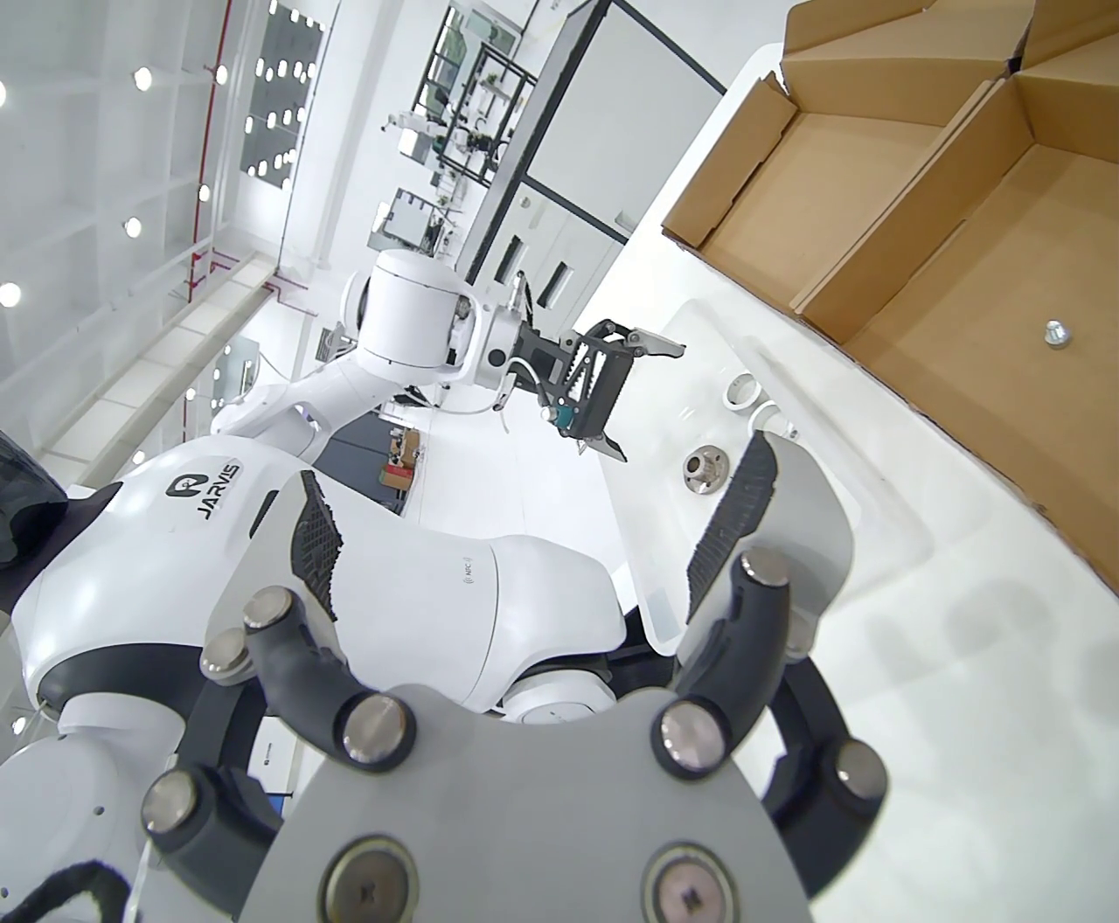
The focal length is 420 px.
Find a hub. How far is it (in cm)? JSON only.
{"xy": [708, 467], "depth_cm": 44.6}
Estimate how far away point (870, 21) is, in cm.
43.2
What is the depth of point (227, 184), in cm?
490.1
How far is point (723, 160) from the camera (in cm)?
53.5
